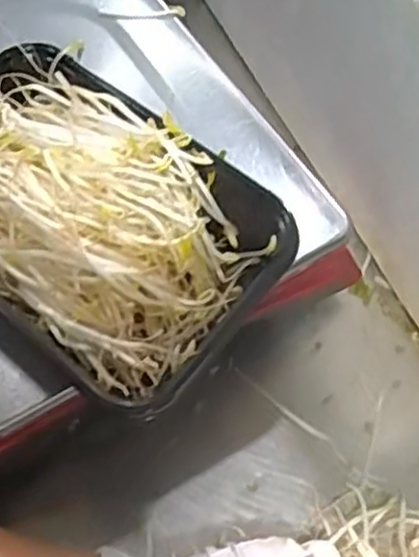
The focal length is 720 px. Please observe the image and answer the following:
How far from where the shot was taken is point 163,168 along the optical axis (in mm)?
326

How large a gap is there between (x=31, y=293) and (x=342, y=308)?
0.781ft

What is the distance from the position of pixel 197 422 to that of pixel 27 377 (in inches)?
5.51

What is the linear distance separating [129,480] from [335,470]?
12.2 centimetres

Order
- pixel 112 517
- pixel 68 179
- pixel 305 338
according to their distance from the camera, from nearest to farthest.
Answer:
pixel 68 179, pixel 112 517, pixel 305 338

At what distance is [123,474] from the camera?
44.3 cm

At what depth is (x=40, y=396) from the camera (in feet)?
1.139

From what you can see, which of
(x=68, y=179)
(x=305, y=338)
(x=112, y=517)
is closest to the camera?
(x=68, y=179)

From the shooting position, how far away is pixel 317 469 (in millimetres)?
450

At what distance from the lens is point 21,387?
0.350 meters

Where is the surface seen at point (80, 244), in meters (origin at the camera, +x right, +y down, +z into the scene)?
(-0.057, -0.015, 0.318)

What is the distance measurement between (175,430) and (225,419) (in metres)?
0.032

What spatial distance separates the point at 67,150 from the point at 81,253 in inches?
1.91

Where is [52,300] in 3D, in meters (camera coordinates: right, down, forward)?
(-0.071, 0.010, 0.327)

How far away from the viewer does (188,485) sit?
17.46 inches

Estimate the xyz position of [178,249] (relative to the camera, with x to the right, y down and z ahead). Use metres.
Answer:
(-0.014, -0.013, 0.325)

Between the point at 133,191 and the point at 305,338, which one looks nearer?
the point at 133,191

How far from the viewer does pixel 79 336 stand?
325 millimetres

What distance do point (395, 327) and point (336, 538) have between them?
142mm

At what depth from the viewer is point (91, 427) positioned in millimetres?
450

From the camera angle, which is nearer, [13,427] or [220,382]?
[13,427]

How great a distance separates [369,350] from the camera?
1.590 ft

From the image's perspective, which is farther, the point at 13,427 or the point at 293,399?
the point at 293,399
